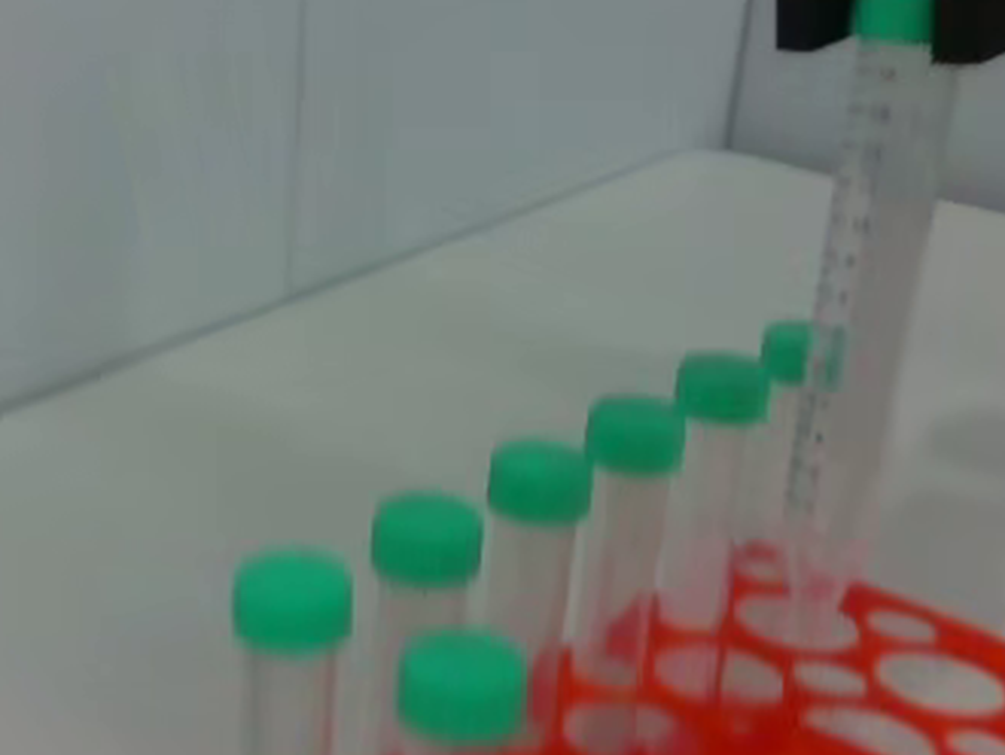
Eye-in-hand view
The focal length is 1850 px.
[request] Is the width of the green cap at (461, 680) above 1.8 inches? (Y/N)
[reply] N.
[request] How far away from the viewer does the test tube at (290, 592) sit?
[reply] 13 inches.
